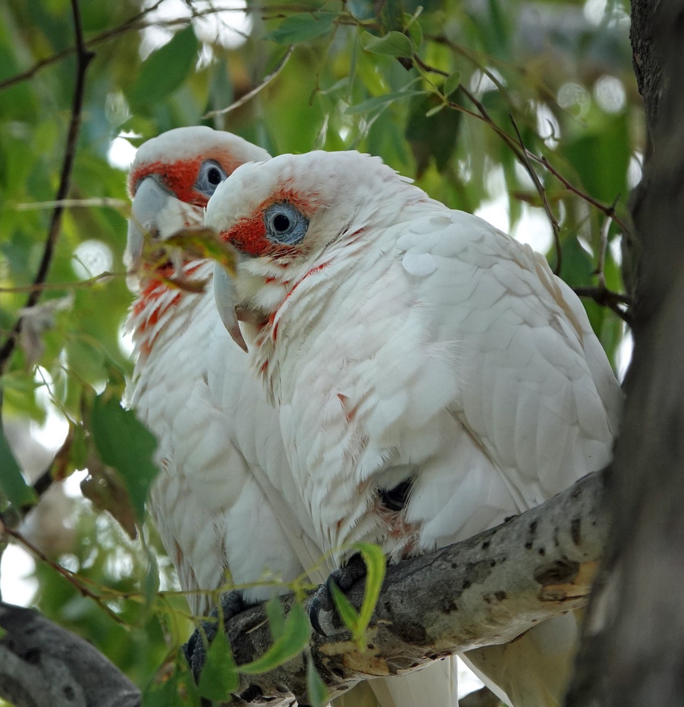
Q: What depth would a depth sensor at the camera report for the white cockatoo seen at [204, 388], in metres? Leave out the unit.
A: 0.833
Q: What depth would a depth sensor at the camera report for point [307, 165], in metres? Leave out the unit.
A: 0.779
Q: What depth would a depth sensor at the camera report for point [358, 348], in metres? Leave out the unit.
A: 0.714
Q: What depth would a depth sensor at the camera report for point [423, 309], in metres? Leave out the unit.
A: 0.710
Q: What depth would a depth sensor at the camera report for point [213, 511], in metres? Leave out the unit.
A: 0.824
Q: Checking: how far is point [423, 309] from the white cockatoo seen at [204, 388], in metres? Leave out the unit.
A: 0.180
